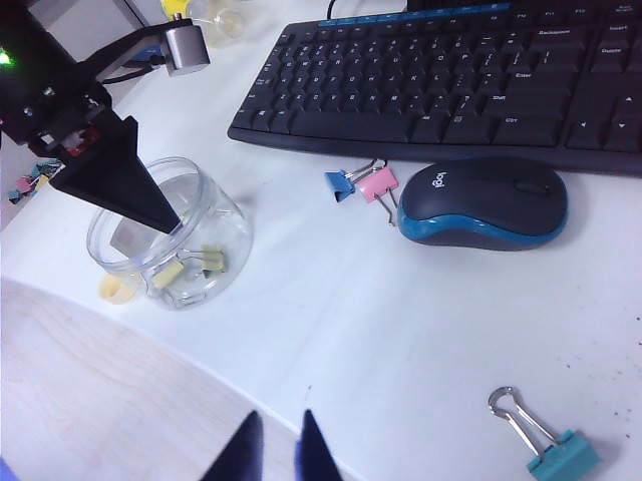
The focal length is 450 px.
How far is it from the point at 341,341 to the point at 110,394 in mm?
253

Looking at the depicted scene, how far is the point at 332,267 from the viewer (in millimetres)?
318

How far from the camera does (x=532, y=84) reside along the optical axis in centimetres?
30.1

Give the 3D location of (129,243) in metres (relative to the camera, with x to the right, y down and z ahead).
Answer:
(-0.149, 0.003, 0.347)

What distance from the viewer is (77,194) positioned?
276 mm

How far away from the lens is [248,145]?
17.50 inches

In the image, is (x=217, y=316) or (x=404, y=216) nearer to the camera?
(x=404, y=216)

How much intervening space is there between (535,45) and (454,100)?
64 millimetres

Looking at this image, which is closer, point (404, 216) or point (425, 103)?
point (404, 216)

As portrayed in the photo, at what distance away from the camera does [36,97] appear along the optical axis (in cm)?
25.8

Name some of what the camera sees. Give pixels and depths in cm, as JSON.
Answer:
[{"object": "pink clip", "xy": [361, 184], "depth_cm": 34.1}, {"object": "mouse", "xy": [484, 202], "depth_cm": 25.7}, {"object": "teal clip", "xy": [567, 459], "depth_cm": 19.1}, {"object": "keyboard", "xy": [441, 75], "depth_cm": 34.2}]

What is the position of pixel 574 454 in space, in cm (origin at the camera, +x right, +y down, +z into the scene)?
(10.3, 9.0, 19.1)

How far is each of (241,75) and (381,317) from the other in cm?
36.9

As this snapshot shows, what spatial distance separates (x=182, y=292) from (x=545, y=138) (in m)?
0.269

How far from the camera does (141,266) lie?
0.304m

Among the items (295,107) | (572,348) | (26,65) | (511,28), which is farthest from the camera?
(295,107)

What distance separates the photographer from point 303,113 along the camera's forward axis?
39.4 centimetres

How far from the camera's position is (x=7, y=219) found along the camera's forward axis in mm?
683
